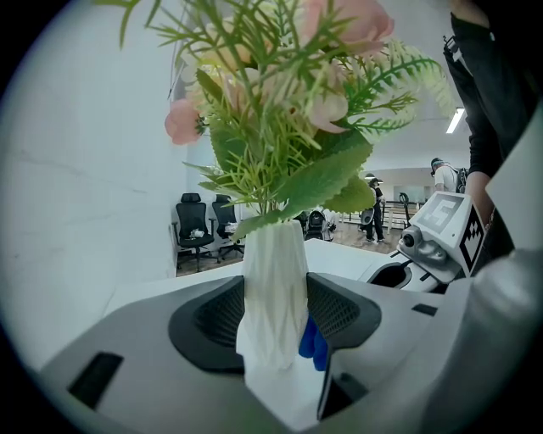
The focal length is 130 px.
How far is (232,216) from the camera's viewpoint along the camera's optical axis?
2.395 m

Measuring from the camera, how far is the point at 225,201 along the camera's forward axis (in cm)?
231.4

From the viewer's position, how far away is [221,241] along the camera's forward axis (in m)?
2.326

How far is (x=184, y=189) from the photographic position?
1903 mm

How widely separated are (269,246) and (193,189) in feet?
8.011

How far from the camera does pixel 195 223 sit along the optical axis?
1.925 metres

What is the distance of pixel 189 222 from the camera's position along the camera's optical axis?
1864mm

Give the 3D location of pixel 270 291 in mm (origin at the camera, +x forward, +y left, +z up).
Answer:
(95, 3, -62)

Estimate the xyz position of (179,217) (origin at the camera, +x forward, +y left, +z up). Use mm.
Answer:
(1773, 1501, -33)

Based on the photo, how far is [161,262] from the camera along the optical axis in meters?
0.828

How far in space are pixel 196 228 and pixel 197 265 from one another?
61.8 cm

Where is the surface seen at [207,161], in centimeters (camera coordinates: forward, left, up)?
(211.8, 122.7, 100.6)

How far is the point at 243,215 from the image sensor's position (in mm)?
2692

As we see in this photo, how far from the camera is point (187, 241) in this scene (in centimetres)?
164.2

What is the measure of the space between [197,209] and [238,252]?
42.48 inches

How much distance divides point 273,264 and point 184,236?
221.0cm
